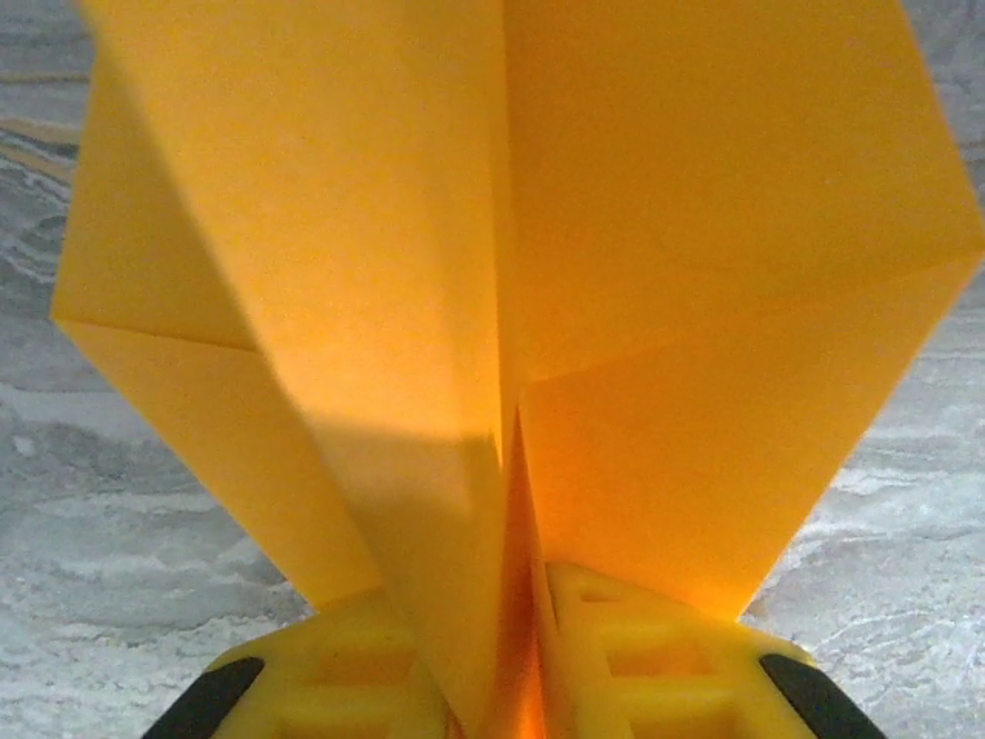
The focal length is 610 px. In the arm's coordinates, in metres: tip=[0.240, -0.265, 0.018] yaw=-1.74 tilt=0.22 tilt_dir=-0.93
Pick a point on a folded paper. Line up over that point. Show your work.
Folded paper: pixel (677, 277)
Spot straight below the gripper: (504, 581)
Gap right in the picture ≈ 0.018 m
Gap up in the picture ≈ 0.051 m
Picture right, in the arm's axes = (cos(yaw), sin(yaw)) = (cos(-1.74), sin(-1.74)) = (-0.168, -0.986)
Picture up, in the arm's axes = (-sin(yaw), cos(yaw)) = (0.986, -0.168)
Move = gap right × picture right + gap up × picture up = 0.018 × (-0.168, -0.986) + 0.051 × (0.986, -0.168) = (0.047, -0.026) m
New position = tip + move = (0.240, -0.265) + (0.047, -0.026) = (0.287, -0.291) m
Distance to move = √(0.047² + (-0.026)²) = 0.054 m
Lined up before moving (within 0.02 m)? 0.054 ≥ 0.02, so no
